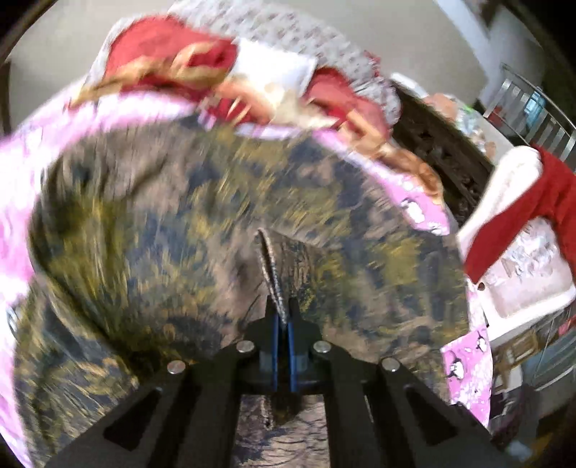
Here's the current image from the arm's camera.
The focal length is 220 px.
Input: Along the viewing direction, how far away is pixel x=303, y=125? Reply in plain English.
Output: The range from the camera to pixel x=303, y=125 is 30.5 centimetres.
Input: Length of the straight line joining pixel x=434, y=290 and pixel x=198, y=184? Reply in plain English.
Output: Pixel x=198, y=184 lies at a distance from pixel x=434, y=290 of about 26.8 centimetres.
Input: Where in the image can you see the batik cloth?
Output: x=223, y=223
